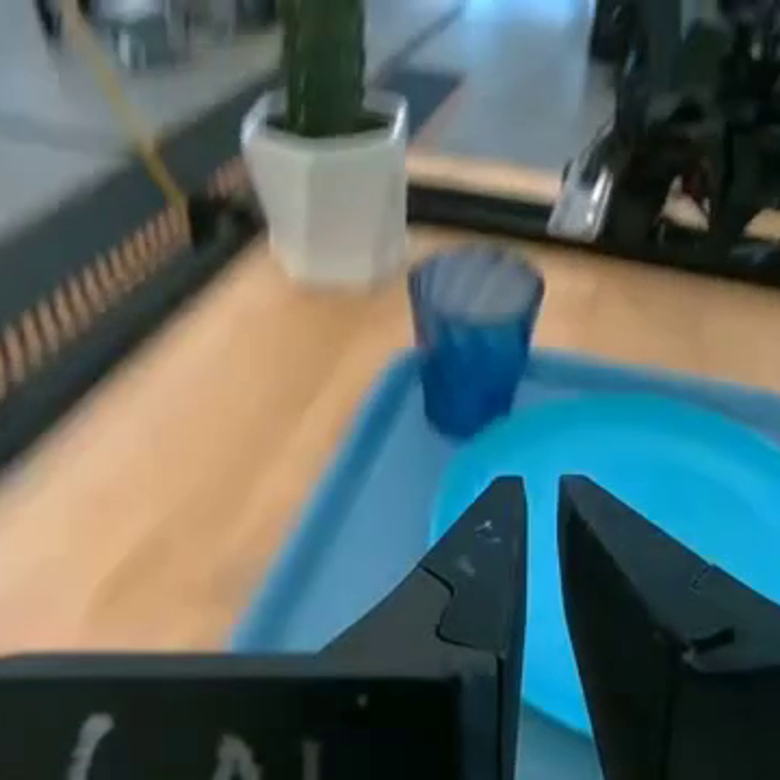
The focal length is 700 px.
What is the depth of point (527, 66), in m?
3.892
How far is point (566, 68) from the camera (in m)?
3.898
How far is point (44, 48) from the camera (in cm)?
376.2
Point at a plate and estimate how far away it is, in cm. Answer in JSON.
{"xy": [687, 466], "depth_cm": 47.2}
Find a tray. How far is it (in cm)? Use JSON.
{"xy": [356, 544], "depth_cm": 42.3}
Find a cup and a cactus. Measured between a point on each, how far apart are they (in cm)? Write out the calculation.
Cup: pixel (477, 289), depth ≈ 45.8 cm
Cactus: pixel (323, 61), depth ≈ 54.4 cm
Offset across the image ≈ 22.6 cm
Depth offset = 54.4 − 45.8 = 8.6 cm
Total distance = √(offset across the image² + depth offset²) = √(22.6² + 8.6²) = 24.2 cm
